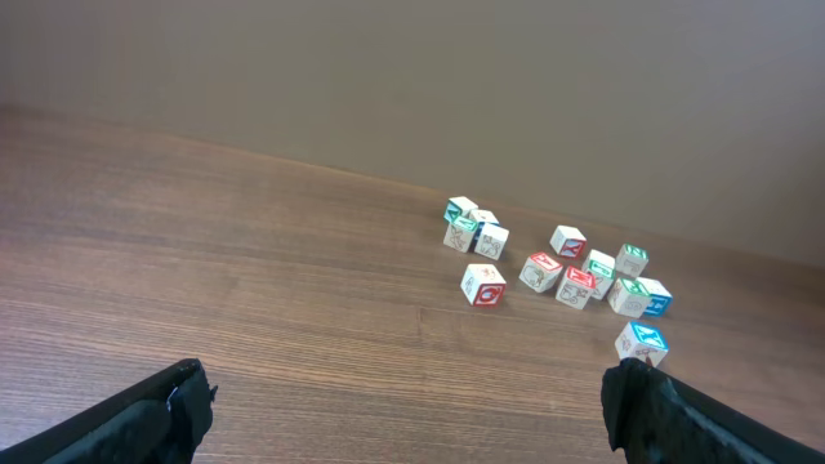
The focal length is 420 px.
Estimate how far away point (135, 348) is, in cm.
28.4
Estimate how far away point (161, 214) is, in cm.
42.2
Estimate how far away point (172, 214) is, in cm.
42.7
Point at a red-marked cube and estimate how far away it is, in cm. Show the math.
Pixel: (484, 282)
Endpoints: (460, 284), (505, 284)
Span in the image = 505 − 460 = 45 px
Actual span ≈ 4.5 cm
Distance from the camera = focal length × actual span / span in the image = 420 × 4.5 / 45 = 42.0 cm
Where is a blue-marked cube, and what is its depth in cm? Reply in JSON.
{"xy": [640, 342], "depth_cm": 38.1}
